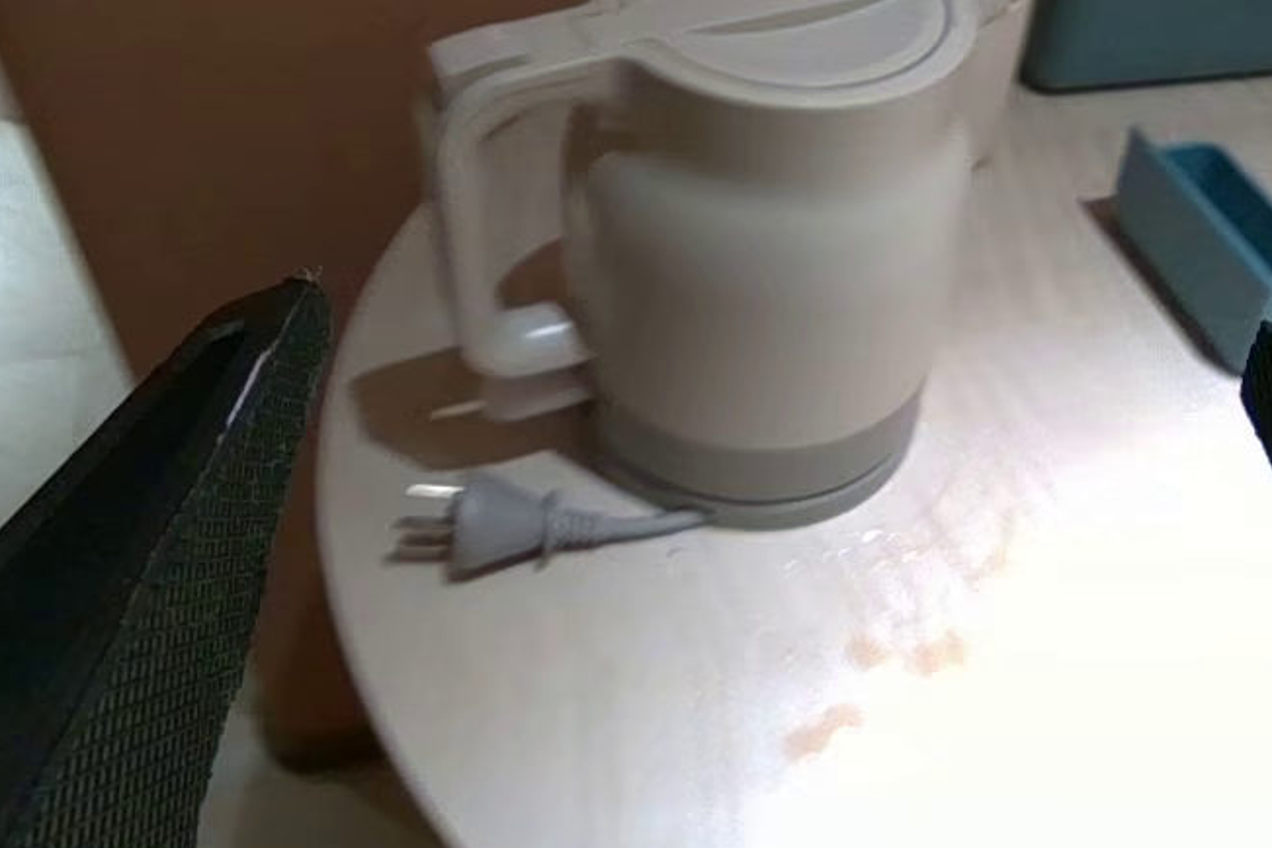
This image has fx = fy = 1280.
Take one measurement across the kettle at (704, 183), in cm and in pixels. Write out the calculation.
True span ≈ 18.4 cm
Opposite edges: (428, 105), (957, 255)
Span in pixels = sqrt((957 - 428)^2 + (255 - 105)^2) = 550 px
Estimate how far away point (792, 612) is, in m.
0.464
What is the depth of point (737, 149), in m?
0.380
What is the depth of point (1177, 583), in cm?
48.4
